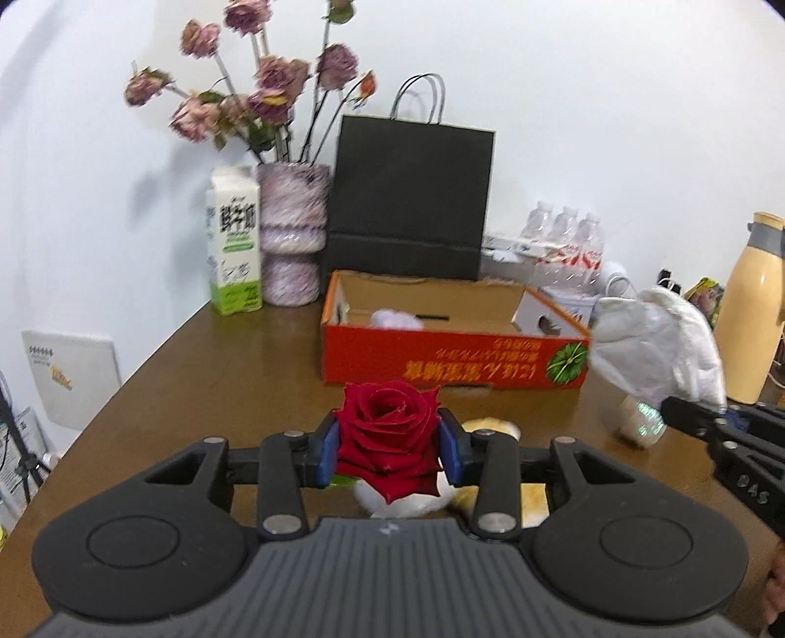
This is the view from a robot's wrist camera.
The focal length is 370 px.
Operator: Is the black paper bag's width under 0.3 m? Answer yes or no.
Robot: Yes
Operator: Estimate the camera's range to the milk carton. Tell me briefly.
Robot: That's 0.510 m.
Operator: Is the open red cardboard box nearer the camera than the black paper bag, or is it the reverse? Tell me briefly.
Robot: That's the open red cardboard box.
